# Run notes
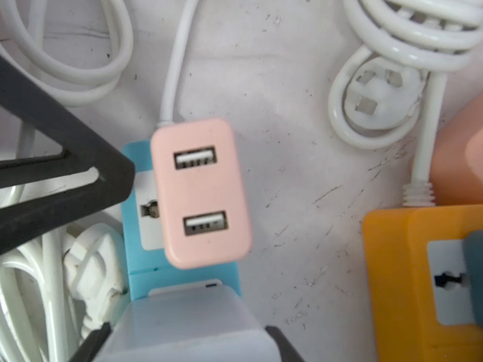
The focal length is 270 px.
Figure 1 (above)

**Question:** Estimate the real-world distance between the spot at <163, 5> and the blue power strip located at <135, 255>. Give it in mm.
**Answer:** 141

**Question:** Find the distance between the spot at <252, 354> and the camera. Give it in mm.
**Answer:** 69

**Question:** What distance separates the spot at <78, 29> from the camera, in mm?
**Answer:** 149

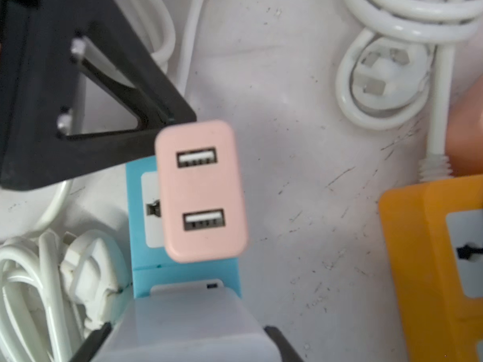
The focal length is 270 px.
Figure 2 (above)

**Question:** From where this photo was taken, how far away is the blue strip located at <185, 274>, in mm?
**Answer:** 113

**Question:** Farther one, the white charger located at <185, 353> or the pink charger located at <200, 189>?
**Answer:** pink charger

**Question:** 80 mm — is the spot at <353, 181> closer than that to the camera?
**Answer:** No.

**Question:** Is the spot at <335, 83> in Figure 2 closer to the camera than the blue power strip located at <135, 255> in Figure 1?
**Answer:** No.

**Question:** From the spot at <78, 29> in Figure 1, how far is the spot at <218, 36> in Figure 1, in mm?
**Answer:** 86

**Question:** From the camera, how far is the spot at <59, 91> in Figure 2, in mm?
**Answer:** 70

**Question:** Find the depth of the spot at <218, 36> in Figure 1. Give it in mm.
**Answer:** 167

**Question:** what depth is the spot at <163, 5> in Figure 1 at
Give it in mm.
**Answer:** 163

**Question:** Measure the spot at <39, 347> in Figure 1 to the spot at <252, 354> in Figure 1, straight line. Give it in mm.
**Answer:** 126

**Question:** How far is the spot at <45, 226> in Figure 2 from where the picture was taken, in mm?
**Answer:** 136

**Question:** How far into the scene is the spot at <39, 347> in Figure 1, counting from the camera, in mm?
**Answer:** 119

